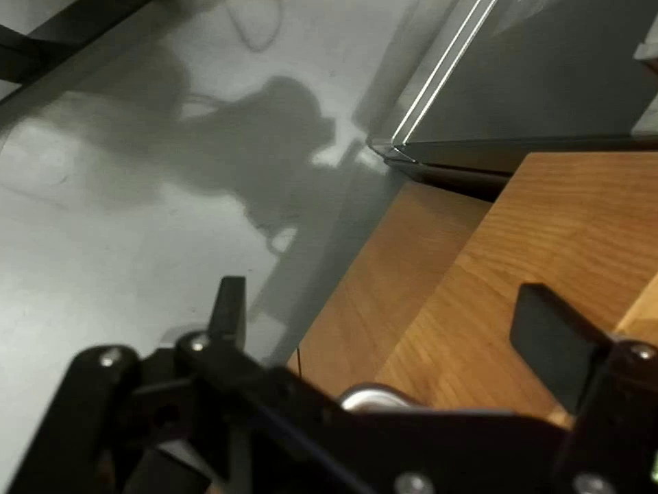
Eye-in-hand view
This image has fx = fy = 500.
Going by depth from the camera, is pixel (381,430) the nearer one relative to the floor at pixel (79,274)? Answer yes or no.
yes
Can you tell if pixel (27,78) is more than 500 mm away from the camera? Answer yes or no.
yes
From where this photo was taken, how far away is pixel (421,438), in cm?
about 9.1 cm
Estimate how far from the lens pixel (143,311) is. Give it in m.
about 1.014 m
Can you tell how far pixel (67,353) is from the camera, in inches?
about 39.9 in
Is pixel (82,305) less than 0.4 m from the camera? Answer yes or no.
no
